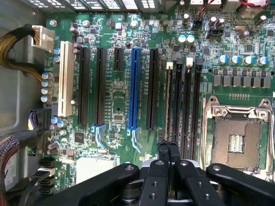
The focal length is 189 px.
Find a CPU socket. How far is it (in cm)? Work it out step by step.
Pixel: (238, 143)
Endpoints: (201, 135), (273, 139)
Span in pixels = √((273 - 201)² + (139 - 135)²) = 72 px
Real span ≈ 7.5 cm
Distance from the camera = focal length · real span / span in pixels = 189 · 7.5 / 72 = 19.7 cm
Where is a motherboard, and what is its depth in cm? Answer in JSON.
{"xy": [119, 97], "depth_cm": 22.0}
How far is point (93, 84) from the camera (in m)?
0.22
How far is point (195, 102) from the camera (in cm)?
20.5
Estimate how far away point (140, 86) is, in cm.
21.7
